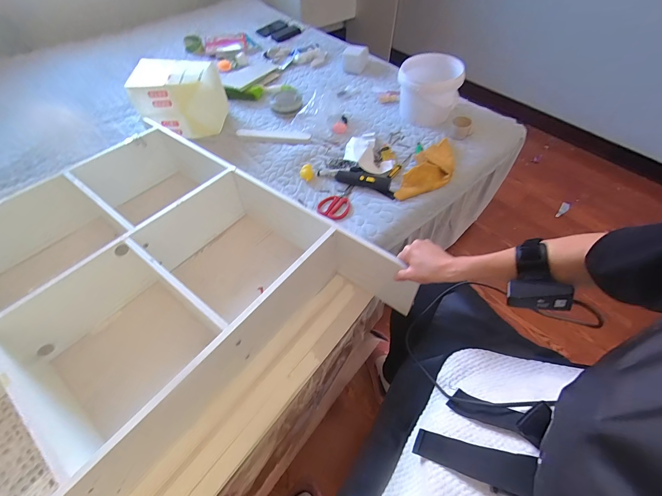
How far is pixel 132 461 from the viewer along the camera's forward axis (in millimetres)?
500

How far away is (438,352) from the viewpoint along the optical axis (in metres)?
0.530

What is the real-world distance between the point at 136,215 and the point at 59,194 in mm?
163

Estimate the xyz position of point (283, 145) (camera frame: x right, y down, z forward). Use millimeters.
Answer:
(-155, -333, 1001)

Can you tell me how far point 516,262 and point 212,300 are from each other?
2.097ft

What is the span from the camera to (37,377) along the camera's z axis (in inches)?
22.50

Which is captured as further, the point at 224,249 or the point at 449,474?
the point at 224,249

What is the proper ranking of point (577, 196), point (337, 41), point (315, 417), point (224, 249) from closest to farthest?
1. point (315, 417)
2. point (224, 249)
3. point (337, 41)
4. point (577, 196)

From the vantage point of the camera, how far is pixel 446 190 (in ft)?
2.867

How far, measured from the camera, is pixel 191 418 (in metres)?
0.551

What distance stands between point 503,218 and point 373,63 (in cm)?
89.7

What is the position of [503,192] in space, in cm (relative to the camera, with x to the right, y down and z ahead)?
(81.0, -26.0, 145.2)

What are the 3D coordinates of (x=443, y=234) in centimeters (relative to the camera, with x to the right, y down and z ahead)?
(39.1, -4.6, 107.5)

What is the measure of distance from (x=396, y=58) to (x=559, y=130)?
1.317 metres

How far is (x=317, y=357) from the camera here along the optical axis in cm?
58.9

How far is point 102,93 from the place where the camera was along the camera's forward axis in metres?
1.203

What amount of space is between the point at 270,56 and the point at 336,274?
1179 mm

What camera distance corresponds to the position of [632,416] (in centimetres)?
18.7

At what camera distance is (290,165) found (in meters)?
0.945

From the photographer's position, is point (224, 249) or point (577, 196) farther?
point (577, 196)

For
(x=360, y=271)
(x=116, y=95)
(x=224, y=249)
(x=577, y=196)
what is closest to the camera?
(x=360, y=271)

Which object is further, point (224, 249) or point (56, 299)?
point (224, 249)

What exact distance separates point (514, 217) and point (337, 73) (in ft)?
3.351
